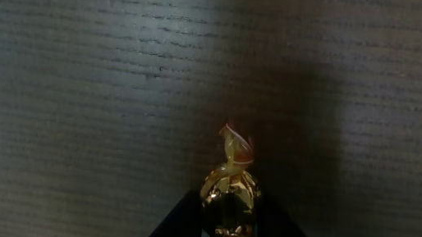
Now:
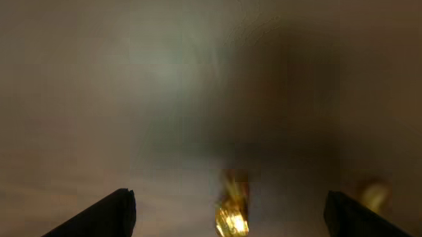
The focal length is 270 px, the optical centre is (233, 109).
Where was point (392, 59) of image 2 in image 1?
out of view
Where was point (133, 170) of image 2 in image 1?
out of view
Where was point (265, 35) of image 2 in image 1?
out of view
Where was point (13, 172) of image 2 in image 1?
out of view
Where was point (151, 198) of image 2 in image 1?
out of view
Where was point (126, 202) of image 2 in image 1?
on the gripper
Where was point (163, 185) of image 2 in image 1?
out of view
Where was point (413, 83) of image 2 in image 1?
out of view
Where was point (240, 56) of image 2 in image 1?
out of view
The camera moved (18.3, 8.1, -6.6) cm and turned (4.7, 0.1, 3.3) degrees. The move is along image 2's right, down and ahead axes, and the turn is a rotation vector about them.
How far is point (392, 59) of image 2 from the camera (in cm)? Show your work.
Match in image 1: out of view, so can't triangulate
Depth by eye ≈ 15.1 cm
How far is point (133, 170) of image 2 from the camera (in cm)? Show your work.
Match in image 1: out of view, so can't triangulate
Depth by eye ≈ 16.8 cm
